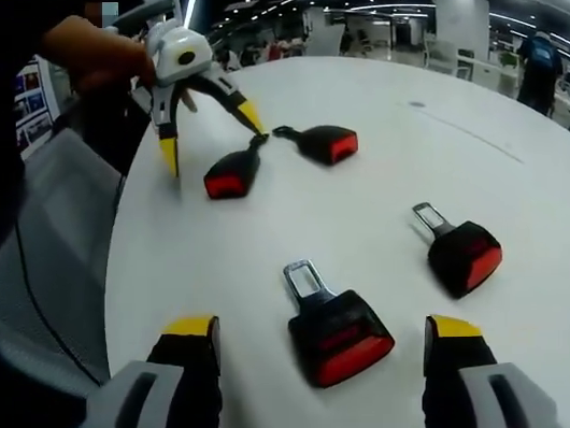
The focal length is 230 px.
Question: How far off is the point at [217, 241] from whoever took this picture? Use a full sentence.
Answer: Relative to the camera, the point at [217, 241] sits at a depth of 21.6 cm.

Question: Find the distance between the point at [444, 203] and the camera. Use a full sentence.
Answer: Looking through the camera, the point at [444, 203] is about 18.4 cm away.

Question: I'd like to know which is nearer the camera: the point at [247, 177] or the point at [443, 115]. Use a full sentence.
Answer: Between the point at [443, 115] and the point at [247, 177], the nearer to the camera turns out to be the point at [247, 177].

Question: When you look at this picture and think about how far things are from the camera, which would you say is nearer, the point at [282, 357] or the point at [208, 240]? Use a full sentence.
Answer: Between the point at [282, 357] and the point at [208, 240], the one that comes first in depth is the point at [282, 357].

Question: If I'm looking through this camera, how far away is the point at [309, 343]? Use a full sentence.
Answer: Along the camera's viewing axis, the point at [309, 343] is 10.8 cm out.

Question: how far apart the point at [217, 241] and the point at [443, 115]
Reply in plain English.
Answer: Straight-line distance, the point at [217, 241] to the point at [443, 115]: 44.9 cm.

